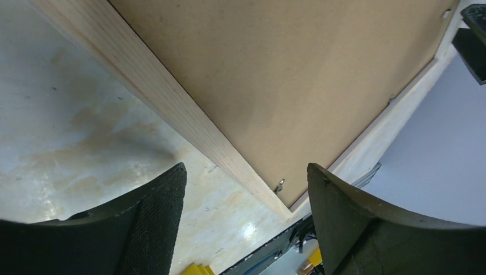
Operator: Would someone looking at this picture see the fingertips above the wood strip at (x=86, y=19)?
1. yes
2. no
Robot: 2
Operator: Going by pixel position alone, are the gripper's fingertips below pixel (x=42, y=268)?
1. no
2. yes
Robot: 1
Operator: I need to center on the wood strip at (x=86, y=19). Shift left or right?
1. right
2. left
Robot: 2
